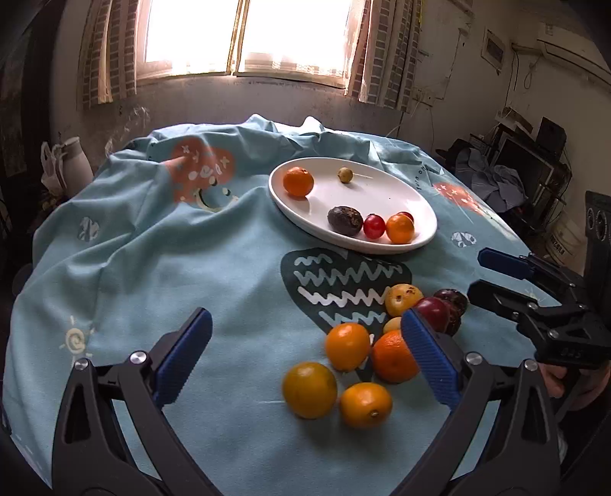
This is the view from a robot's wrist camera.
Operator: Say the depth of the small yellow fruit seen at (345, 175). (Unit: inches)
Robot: Approx. 15.6 inches
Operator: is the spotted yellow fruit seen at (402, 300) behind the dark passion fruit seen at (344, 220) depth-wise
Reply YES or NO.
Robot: NO
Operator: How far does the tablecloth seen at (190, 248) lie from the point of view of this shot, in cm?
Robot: Approx. 22.9 centimeters
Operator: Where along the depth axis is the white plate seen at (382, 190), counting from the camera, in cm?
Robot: Approx. 40.8 centimeters
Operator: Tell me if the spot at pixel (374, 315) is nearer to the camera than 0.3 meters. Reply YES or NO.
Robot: YES
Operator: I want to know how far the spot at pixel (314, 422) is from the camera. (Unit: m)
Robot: Approx. 0.132 meters
